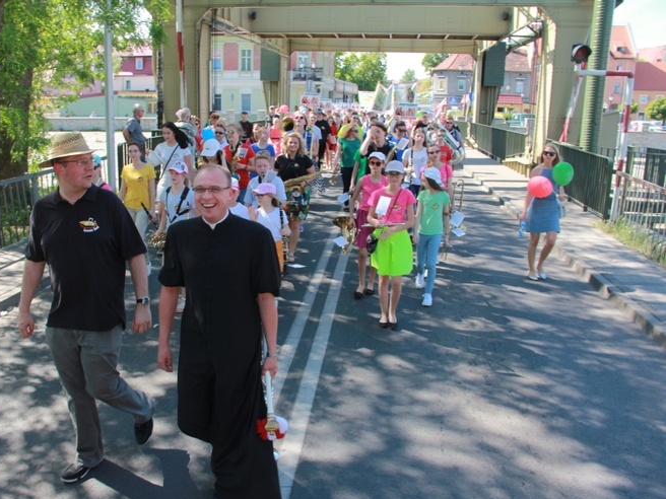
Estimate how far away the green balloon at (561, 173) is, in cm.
925.0
